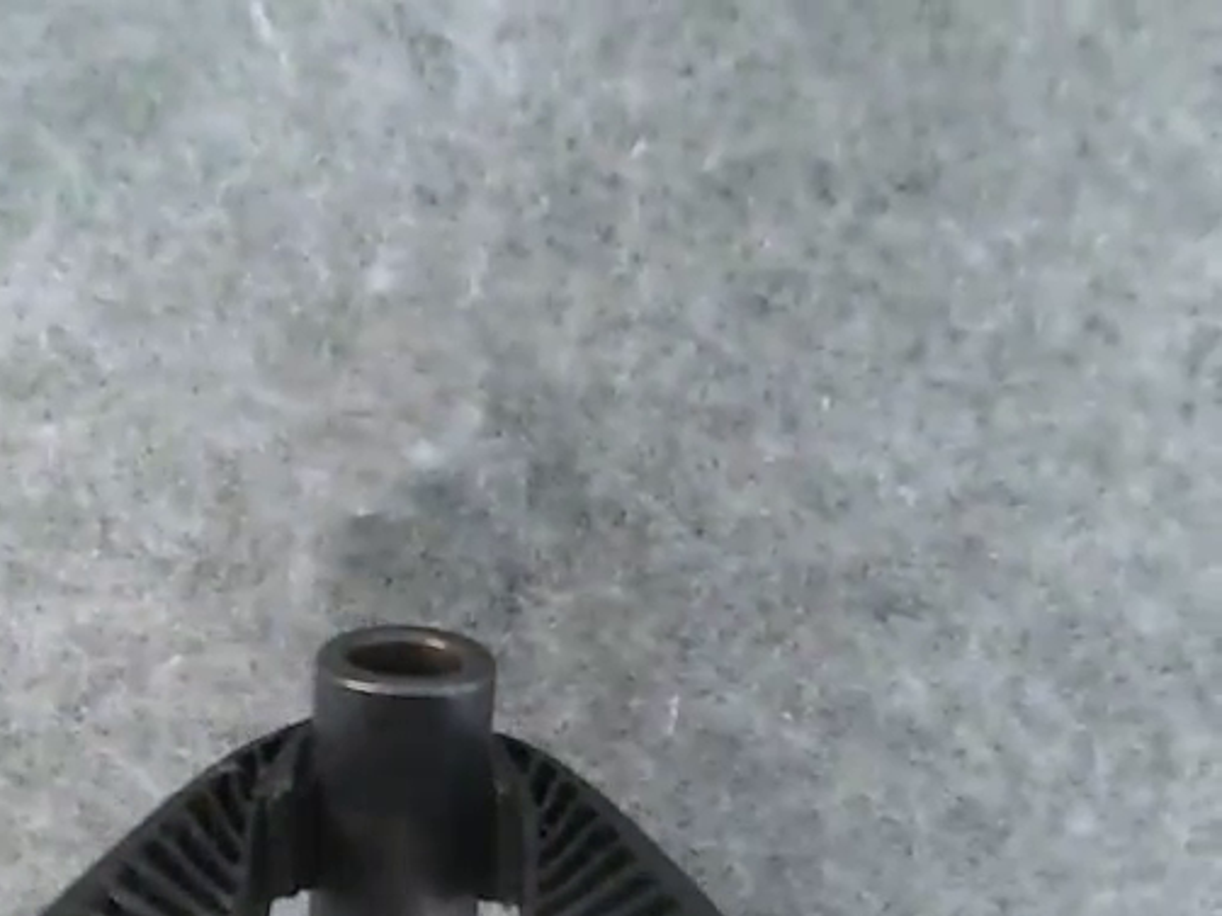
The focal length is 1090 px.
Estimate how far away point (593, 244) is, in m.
0.141
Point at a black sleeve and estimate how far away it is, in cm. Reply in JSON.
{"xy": [394, 827], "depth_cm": 11.2}
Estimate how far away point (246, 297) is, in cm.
13.9
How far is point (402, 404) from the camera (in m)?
0.141
